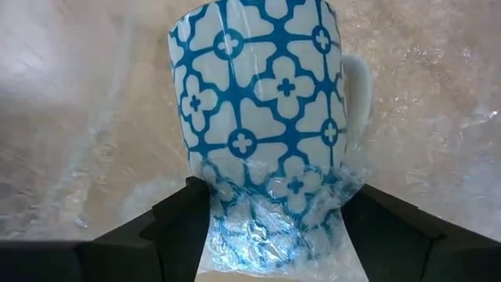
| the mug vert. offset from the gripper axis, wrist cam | 0.031 m up |
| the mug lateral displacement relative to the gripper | 0.004 m left |
